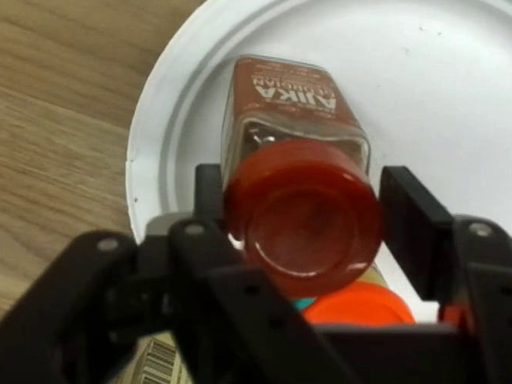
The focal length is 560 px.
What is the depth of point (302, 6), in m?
0.23
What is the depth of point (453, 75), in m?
0.24
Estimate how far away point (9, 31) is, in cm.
25.2
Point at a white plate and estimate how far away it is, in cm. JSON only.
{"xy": [476, 52], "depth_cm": 23.4}
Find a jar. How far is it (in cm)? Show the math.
Position in the image: (302, 204)
Edges: (227, 179), (366, 172)
Size in the image = sqrt((366 - 227)**2 + (179 - 172)**2) = 139 px
Real size ~ 3.8 cm
Depth = focal length * real size / size in the image = 560 * 3.8 / 139 = 15.3 cm
